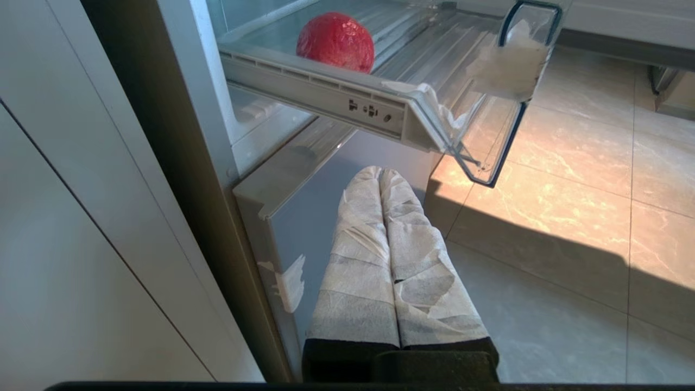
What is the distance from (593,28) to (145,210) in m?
0.687

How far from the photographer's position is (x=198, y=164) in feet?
1.065

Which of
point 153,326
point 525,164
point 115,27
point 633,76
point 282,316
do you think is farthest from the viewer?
point 633,76

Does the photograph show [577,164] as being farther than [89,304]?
Yes

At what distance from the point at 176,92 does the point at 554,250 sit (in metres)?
1.413

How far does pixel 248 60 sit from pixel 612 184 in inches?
70.32

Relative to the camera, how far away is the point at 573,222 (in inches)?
55.84

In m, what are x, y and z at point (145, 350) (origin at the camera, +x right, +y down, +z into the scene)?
(-0.209, 0.155, 0.355)

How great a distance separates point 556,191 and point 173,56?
1.658 metres

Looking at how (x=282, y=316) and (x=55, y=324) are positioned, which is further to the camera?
(x=282, y=316)

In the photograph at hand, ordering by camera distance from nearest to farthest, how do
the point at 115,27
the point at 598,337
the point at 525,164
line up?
the point at 115,27
the point at 598,337
the point at 525,164

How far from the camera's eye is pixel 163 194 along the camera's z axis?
314 millimetres

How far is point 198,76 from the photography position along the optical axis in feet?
0.888

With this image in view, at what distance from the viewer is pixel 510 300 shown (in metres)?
1.179

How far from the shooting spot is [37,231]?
226 mm

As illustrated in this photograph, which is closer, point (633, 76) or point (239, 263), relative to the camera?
point (239, 263)

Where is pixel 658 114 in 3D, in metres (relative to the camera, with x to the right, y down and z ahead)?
(1.741, -0.476, 1.977)

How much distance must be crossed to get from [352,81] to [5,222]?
0.247m

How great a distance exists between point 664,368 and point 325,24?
135.2 cm

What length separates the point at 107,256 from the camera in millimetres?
278

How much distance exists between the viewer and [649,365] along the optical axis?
103.4 cm

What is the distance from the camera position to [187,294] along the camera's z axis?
387 mm

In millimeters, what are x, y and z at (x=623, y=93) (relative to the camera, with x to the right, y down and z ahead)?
(1665, -642, 2137)
